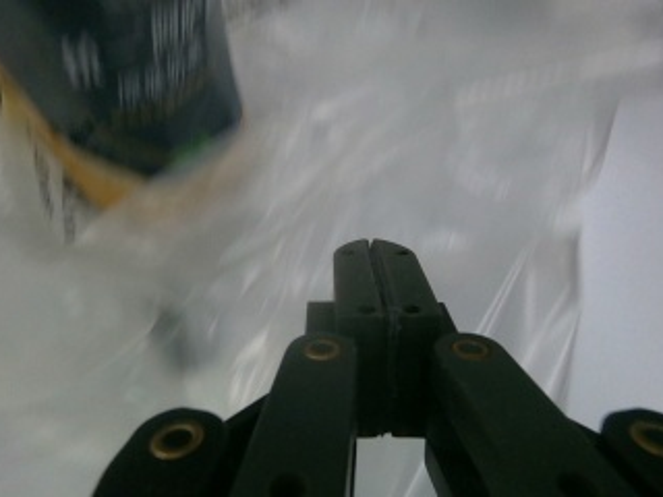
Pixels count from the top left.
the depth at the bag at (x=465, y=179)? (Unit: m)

0.168 m

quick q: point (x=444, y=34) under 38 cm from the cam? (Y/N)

Y

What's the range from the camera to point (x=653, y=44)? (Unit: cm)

19.9 cm

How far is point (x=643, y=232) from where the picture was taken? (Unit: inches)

6.9 in

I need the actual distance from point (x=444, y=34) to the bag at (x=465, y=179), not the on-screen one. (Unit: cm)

6.4 cm

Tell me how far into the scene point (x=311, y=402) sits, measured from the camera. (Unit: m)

0.060 m

